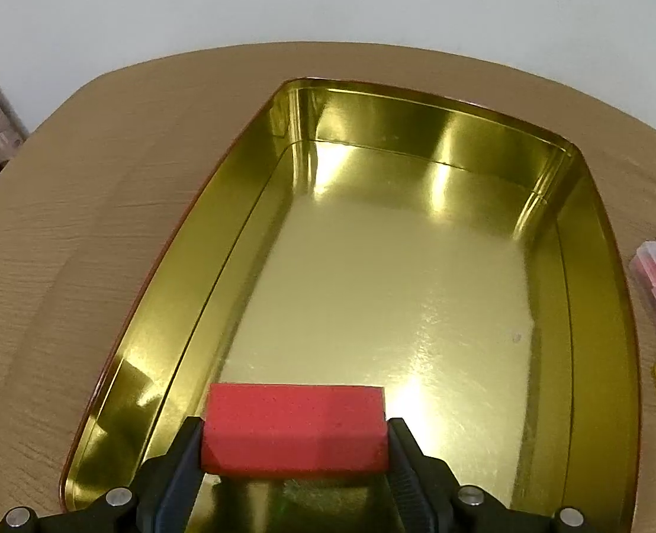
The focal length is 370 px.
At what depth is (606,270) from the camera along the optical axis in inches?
4.93

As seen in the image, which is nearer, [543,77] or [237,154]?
[237,154]

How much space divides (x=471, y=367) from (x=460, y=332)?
16mm

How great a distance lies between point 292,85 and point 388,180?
74 mm

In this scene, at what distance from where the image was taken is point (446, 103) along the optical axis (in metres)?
0.176

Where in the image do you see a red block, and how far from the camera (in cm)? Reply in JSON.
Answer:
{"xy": [293, 428], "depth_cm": 10.3}

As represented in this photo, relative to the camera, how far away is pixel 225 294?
0.509 ft

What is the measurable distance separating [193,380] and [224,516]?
0.180 feet

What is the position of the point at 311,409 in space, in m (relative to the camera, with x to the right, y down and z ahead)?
(-0.005, 0.044, 0.107)

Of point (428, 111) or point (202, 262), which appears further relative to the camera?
point (428, 111)

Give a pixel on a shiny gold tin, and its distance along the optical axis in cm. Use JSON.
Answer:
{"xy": [156, 344], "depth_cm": 11.4}

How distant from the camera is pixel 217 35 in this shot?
1.258ft

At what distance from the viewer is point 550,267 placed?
6.56 inches

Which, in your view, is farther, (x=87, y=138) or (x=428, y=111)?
(x=87, y=138)

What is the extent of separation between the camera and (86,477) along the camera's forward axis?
7.8cm

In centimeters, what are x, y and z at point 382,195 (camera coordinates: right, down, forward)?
(2.9, -3.9, 19.5)

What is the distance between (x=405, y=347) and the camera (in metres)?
0.146

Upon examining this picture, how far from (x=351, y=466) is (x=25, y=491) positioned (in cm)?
15.5

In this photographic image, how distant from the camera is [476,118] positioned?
0.176 metres
